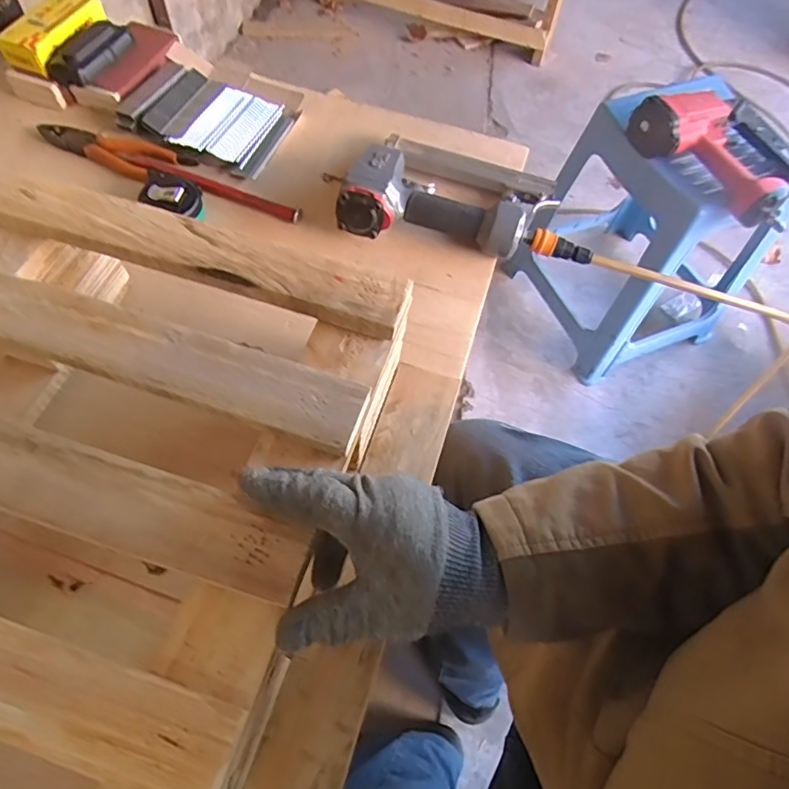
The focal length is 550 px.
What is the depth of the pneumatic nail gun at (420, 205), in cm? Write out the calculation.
Edges: (341, 180), (528, 233)
Physical size: about 21.8 cm
Apparent size = sqrt((528 - 341)^2 + (233 - 180)^2) = 194 px
Depth = focal length * physical size / apparent size = 550 * 21.8 / 194 = 61.8 cm
